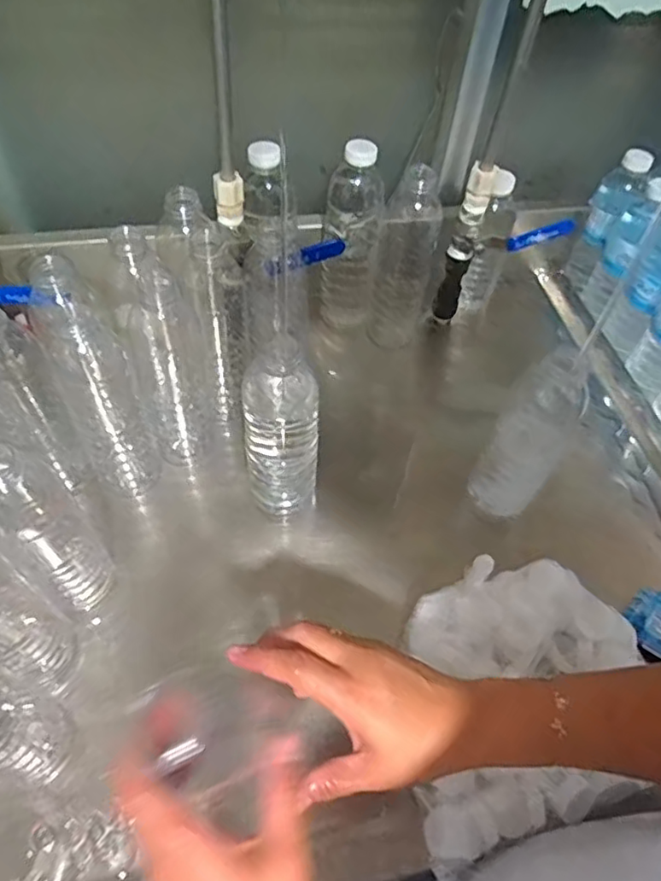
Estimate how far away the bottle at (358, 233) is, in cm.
66.8
